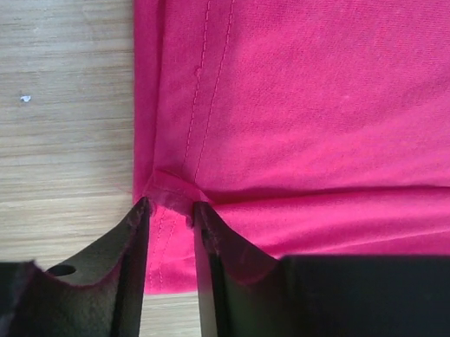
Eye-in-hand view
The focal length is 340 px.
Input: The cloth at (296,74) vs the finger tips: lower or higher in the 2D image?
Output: higher
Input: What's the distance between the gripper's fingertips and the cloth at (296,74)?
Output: around 7 cm
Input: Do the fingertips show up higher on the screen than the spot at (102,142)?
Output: no
